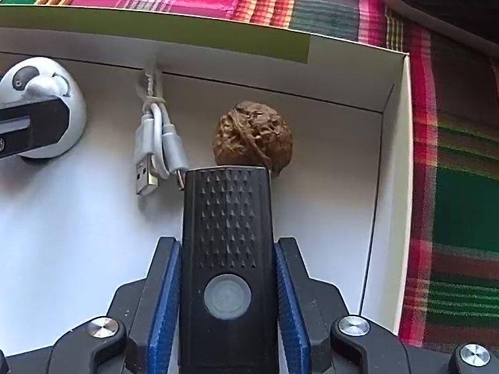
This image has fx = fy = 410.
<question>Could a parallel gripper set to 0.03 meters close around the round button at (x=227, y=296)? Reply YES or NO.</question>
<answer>YES</answer>
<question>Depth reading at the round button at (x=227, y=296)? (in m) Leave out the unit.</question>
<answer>0.104</answer>
